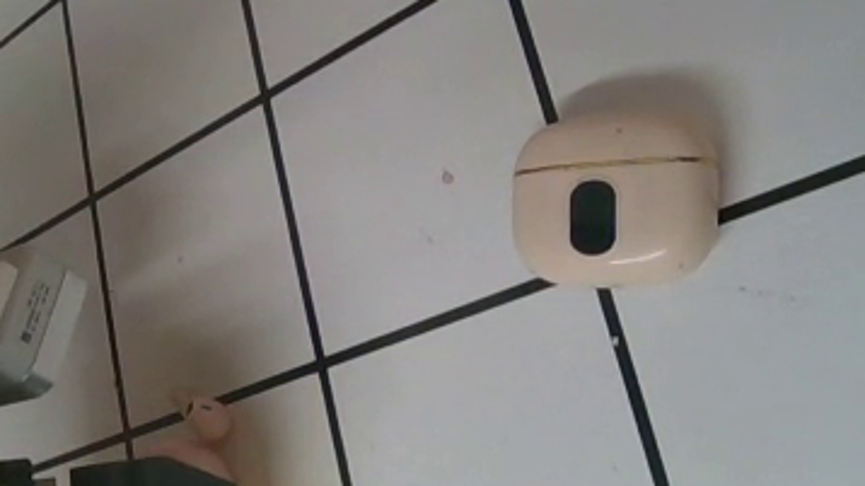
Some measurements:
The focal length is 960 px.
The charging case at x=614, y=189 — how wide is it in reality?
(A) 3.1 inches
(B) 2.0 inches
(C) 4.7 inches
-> B
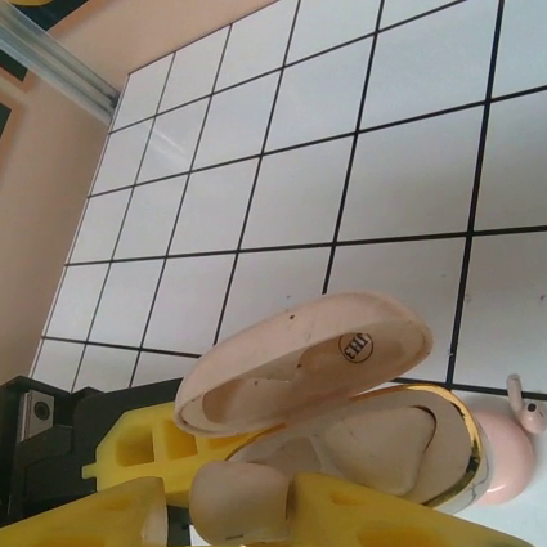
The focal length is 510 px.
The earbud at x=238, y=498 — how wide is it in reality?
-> 0.7 inches
